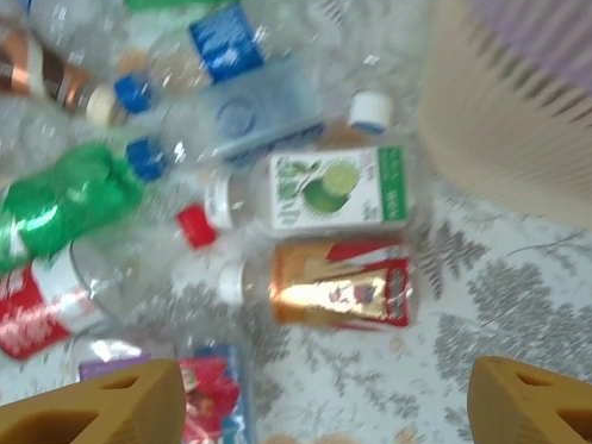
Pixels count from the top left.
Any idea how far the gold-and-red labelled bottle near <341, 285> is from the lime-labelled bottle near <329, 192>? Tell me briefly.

Around 2.6 inches, point to point.

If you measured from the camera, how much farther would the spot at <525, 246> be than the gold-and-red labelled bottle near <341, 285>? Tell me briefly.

About 1.8 inches further away.

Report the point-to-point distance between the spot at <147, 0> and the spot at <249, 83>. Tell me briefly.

Approximately 4.3 inches.

